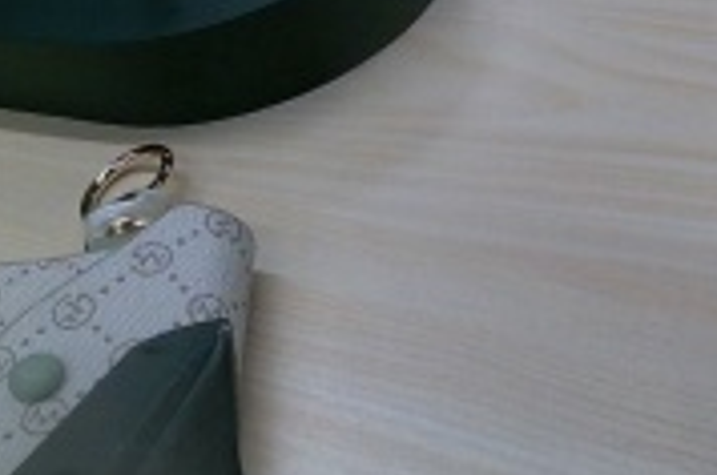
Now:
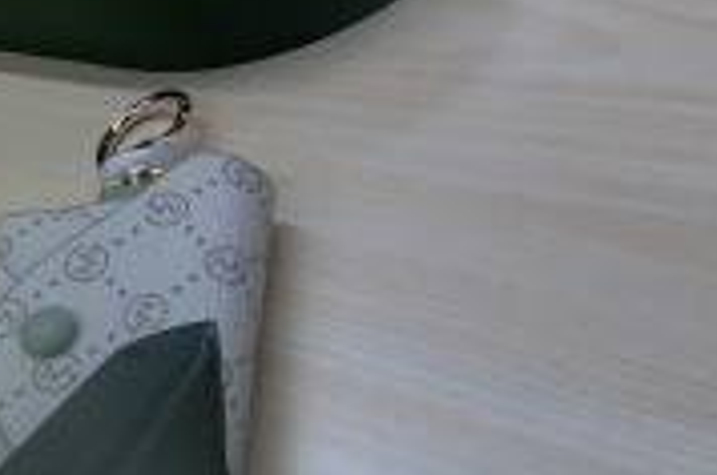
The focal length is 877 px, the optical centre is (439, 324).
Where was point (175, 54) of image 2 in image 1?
[157, 110]
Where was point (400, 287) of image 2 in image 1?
[376, 332]
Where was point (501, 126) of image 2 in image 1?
[471, 178]
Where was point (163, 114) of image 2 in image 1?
[146, 167]
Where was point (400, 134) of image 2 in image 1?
[375, 186]
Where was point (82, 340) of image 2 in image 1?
[70, 385]
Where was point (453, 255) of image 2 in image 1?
[426, 300]
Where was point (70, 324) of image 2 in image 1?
[58, 369]
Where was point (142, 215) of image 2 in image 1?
[127, 264]
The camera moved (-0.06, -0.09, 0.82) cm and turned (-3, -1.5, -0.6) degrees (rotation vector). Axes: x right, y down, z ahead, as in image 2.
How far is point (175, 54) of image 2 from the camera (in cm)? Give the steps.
Same point in image 1: (157, 110)
Lens distortion: small
Corrected for the turn = (157, 110) rotated by (3, 1.5, 0.6) degrees = (181, 60)
Disparity in x = 181 - 175 = 6 px, too small to triangulate
Estimated depth: about 23.2 cm
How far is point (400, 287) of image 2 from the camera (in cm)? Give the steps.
Same point in image 1: (376, 332)
Lens distortion: small
Corrected for the turn = (376, 332) rotated by (3, 1.5, 0.6) degrees = (399, 286)
Disparity in x = 399 - 400 = -1 px, too small to triangulate
Estimated depth: about 18.4 cm
